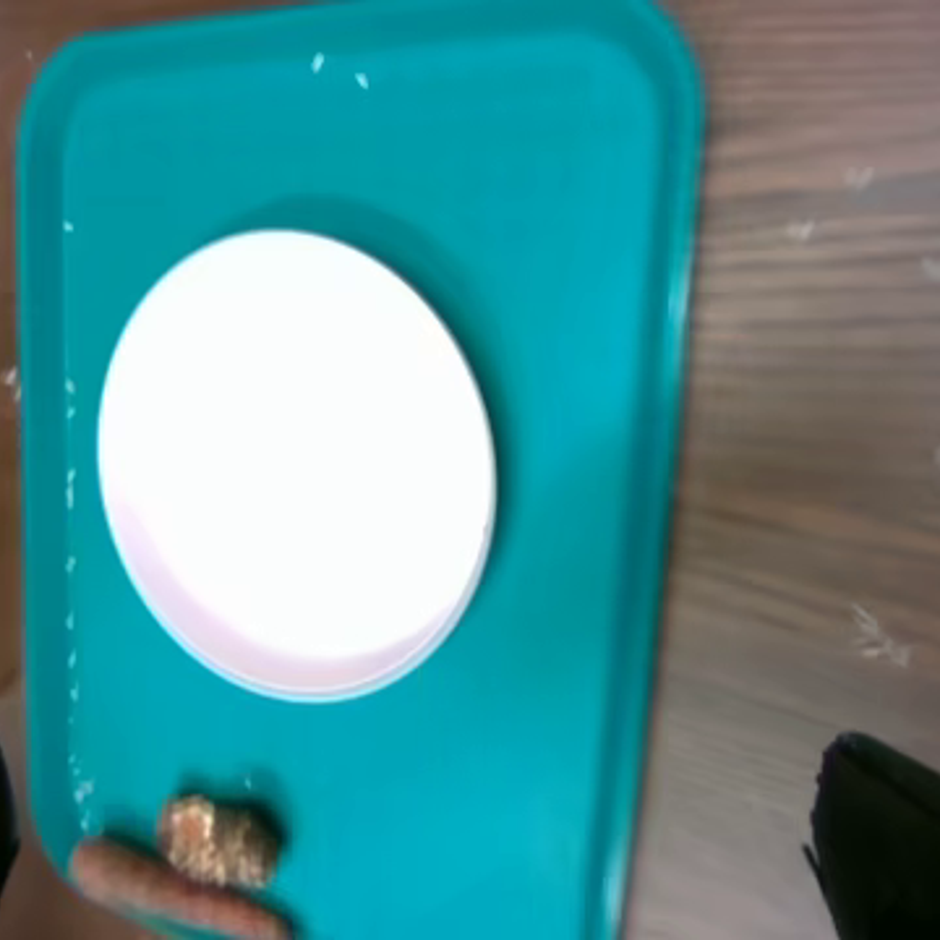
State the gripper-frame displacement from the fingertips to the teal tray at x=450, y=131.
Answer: 0.5 in right, 2.1 in up and 10.4 in forward from the fingertips.
